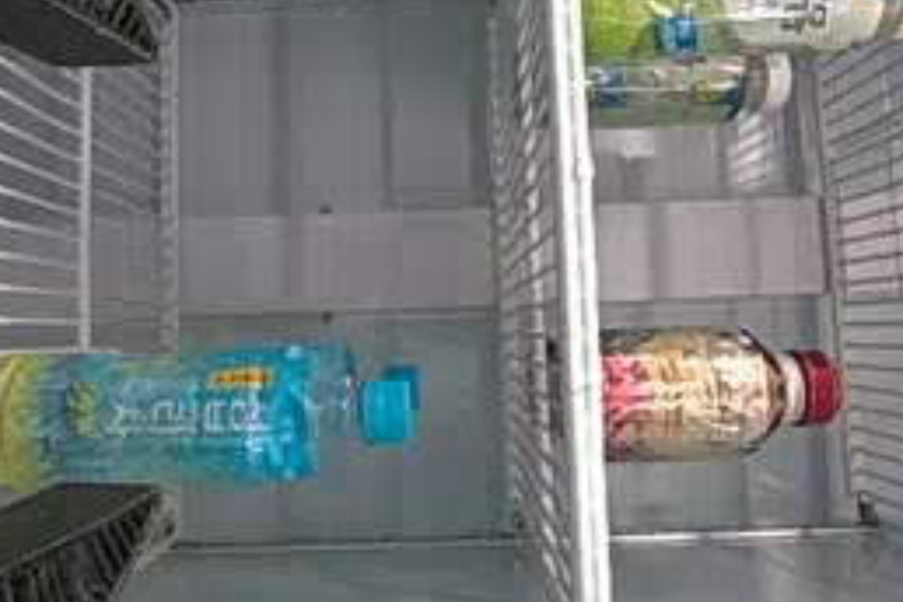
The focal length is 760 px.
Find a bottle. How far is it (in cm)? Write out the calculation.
Position in the image: (211, 418)
Opposite edges: (183, 359), (187, 481)
Apparent size = √((187 − 183)² + (481 − 359)²) = 122 px
Physical size ≈ 5.6 cm
Depth = focal length × physical size / apparent size = 760 × 5.6 / 122 = 34.9 cm
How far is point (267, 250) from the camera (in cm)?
65.2
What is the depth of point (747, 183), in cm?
65.9
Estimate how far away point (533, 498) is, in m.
0.51
